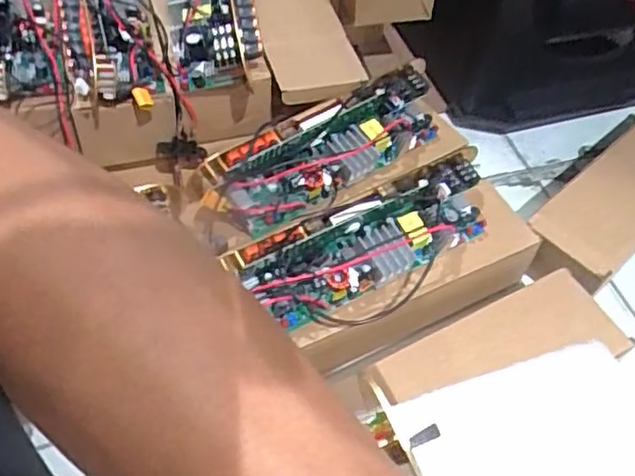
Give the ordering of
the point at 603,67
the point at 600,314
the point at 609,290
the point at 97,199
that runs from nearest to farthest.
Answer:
1. the point at 97,199
2. the point at 600,314
3. the point at 609,290
4. the point at 603,67

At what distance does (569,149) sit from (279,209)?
416 mm

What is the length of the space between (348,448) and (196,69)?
51.0 centimetres

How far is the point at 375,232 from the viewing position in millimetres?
559

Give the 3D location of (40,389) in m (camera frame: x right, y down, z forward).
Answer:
(-0.060, 0.033, 0.137)

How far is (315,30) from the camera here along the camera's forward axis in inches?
26.19

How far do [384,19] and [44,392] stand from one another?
66.8cm

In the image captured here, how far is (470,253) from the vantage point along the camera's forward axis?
59.9 centimetres

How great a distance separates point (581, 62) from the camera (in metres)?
0.77

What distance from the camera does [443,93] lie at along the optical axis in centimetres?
80.0

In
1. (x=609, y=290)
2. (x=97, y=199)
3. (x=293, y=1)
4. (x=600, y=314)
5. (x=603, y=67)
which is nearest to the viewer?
(x=97, y=199)

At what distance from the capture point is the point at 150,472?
0.415 feet

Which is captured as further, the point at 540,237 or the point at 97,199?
the point at 540,237

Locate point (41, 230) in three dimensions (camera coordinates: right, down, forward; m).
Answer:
(-0.061, -0.002, 0.138)

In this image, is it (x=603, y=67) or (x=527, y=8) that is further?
(x=603, y=67)

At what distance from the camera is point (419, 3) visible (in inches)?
27.95

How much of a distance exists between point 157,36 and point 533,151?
470 millimetres

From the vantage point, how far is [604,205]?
2.045 ft

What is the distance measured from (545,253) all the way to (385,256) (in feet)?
0.59

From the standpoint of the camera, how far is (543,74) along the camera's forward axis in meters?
0.75

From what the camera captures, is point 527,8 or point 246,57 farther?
point 527,8

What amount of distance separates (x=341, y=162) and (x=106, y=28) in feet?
0.83

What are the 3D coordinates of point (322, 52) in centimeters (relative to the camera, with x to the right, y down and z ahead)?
(0.5, -18.9, 64.1)
